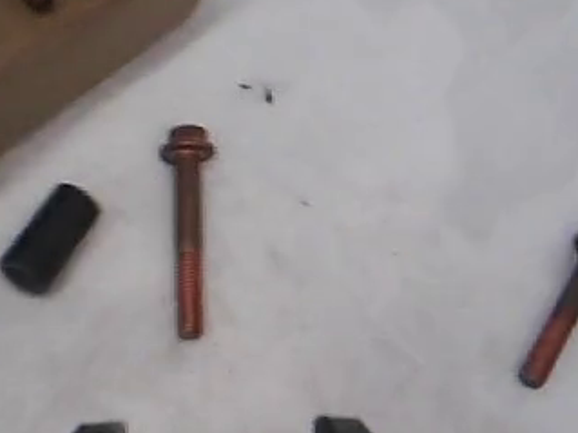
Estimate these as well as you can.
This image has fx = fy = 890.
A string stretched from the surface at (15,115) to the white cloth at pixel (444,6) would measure 19.9 centimetres.
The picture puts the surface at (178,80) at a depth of 32.9 centimetres.
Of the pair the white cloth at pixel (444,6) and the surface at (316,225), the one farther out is the white cloth at pixel (444,6).
